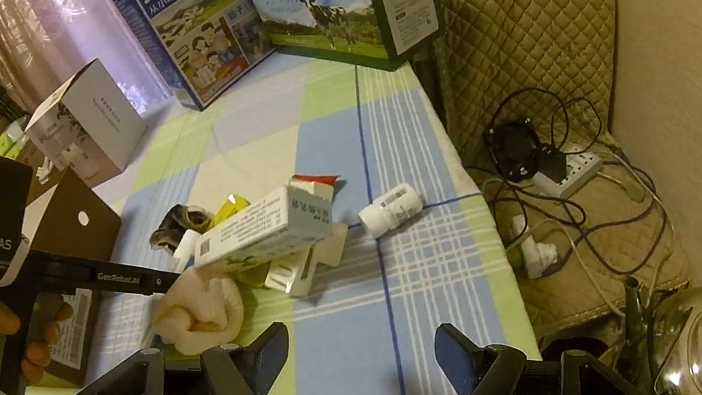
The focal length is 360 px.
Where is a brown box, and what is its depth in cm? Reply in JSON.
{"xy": [72, 219], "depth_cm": 33.6}
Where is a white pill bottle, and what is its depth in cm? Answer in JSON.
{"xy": [391, 209], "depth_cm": 27.9}
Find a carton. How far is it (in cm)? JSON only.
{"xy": [260, 231], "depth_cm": 21.9}
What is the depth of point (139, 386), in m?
0.072
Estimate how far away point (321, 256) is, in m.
0.281
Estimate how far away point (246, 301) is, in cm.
29.7
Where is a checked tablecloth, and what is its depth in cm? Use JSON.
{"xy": [410, 296], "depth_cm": 25.8}
